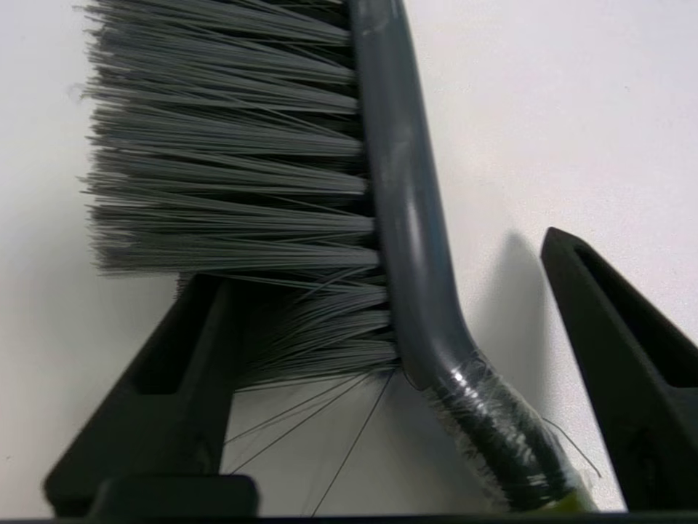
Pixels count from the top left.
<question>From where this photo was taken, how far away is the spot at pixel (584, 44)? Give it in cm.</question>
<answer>14.4</answer>
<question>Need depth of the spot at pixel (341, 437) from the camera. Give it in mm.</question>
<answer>115</answer>
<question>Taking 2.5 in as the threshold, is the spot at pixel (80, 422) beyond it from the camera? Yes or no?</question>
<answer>Yes.</answer>
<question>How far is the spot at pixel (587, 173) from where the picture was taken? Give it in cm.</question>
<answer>13.2</answer>
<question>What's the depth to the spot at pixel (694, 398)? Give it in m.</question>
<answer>0.068</answer>
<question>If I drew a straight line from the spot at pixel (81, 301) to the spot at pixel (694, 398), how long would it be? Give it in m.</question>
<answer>0.136</answer>
